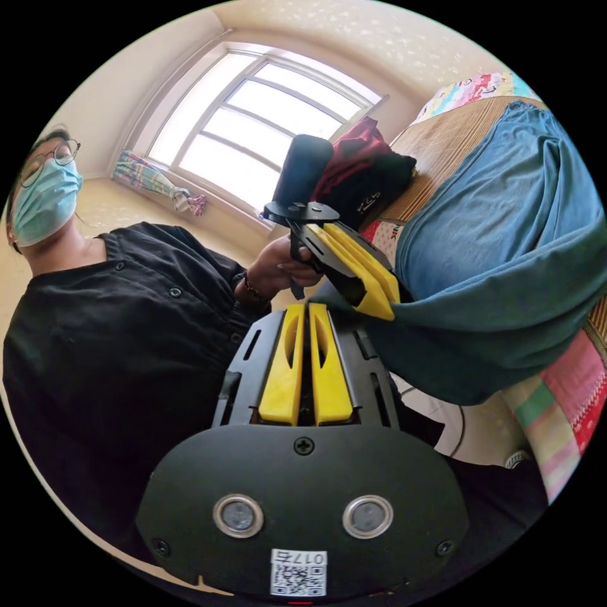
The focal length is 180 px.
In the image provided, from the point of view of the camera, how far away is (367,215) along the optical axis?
495 millimetres

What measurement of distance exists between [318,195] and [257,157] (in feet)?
4.75

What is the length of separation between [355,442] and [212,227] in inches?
73.63

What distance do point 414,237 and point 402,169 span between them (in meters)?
0.27

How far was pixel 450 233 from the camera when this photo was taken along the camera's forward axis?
0.21 metres

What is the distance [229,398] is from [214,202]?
72.14 inches

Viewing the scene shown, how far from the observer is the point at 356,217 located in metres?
0.51

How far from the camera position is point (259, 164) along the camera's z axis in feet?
4.38

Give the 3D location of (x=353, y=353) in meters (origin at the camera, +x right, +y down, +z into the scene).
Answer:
(0.024, 0.021, 0.082)

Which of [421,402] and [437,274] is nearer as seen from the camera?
[437,274]

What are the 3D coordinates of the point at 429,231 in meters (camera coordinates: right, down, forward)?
(0.233, -0.146, 0.260)

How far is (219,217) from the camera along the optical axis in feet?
4.69

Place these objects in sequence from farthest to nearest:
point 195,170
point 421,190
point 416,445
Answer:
point 195,170
point 421,190
point 416,445

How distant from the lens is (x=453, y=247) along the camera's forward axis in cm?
20.3

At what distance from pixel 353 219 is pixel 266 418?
59.0 cm

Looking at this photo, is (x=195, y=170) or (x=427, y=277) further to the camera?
(x=195, y=170)

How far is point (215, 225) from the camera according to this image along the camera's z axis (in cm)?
146.2

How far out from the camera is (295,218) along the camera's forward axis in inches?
6.25

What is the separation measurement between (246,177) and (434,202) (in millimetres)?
1748

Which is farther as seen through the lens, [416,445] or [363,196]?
[363,196]

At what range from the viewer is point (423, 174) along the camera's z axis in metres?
0.35

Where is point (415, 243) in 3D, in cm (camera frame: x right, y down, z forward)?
(22.1, -13.0, 29.5)

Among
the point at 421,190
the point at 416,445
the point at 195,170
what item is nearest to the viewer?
the point at 416,445
